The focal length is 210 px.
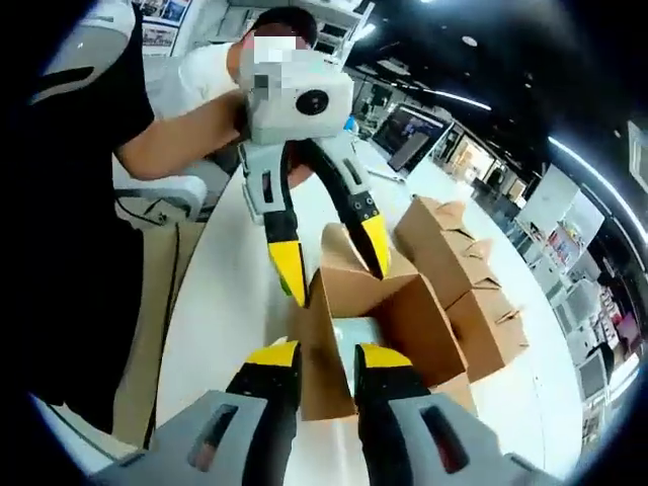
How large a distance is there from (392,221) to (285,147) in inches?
11.90

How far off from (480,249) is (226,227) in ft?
1.09

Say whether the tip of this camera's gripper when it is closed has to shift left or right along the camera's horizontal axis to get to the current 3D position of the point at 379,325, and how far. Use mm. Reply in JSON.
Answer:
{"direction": "right", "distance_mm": 41}

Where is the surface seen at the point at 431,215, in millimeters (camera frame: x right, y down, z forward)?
(156, -44, 292)

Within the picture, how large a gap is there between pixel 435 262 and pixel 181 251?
0.40 meters

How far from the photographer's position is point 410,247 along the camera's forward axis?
32.9cm

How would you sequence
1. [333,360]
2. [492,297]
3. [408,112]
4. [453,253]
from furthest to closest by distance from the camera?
[408,112] > [453,253] > [492,297] > [333,360]

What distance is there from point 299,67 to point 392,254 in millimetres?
169

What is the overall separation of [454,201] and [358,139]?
0.66 meters

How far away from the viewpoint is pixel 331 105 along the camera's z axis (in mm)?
125

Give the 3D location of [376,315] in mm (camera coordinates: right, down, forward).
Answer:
(49, 72, 205)

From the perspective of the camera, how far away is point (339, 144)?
168mm

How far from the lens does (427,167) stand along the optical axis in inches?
43.00

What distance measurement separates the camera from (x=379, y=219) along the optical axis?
6.46 inches

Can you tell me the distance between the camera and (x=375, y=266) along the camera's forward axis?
0.16 metres

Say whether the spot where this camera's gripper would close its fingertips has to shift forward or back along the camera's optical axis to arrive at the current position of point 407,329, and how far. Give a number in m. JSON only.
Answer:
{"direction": "forward", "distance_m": 0.049}

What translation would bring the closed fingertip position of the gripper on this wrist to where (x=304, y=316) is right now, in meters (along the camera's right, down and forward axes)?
(-0.029, 0.000, 0.029)

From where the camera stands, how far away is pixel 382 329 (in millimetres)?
199

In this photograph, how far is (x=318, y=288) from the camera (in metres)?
0.14

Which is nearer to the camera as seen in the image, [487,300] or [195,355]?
[195,355]

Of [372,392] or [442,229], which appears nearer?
[372,392]

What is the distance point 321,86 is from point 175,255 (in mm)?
336

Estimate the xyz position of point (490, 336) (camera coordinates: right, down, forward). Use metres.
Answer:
(0.157, 0.089, 0.147)

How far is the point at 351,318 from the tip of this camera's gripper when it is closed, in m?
0.07

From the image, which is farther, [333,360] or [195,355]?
[195,355]

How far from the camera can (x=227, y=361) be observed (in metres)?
0.14

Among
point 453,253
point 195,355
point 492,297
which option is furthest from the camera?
point 453,253
